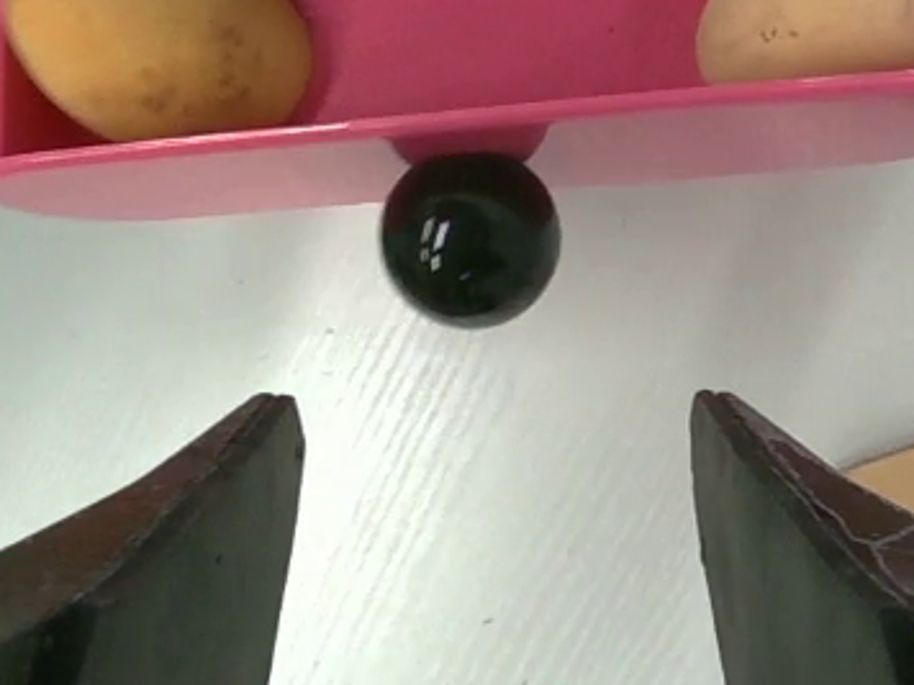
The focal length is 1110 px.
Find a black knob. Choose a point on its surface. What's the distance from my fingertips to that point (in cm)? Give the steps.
Where the fingertips would meet: at (488, 413), depth ≈ 15.0 cm
Black knob: at (471, 219), depth ≈ 16.8 cm
Ahead = object depth - fingertip depth = 16.8 - 15.0 = 1.8 cm
Right of the fingertips ≈ -0.3 cm
Down from the fingertips ≈ -2.7 cm
Straight-line distance = √(ahead² + right² + down²) = √(1.8² + (-0.3)² + (-2.7)²) = 3.3 cm
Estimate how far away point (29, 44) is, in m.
0.18
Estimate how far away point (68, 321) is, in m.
0.36
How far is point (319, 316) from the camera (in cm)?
34.6
